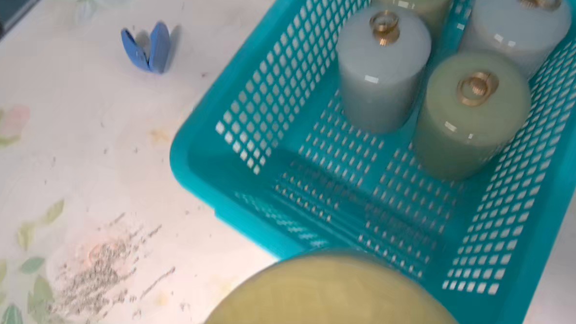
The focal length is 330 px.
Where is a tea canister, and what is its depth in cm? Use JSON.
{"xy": [383, 46], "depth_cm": 27.7}
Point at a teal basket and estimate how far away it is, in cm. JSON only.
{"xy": [312, 184], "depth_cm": 34.4}
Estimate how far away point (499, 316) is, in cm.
19.8
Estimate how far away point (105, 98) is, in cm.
40.2
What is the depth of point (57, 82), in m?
0.415
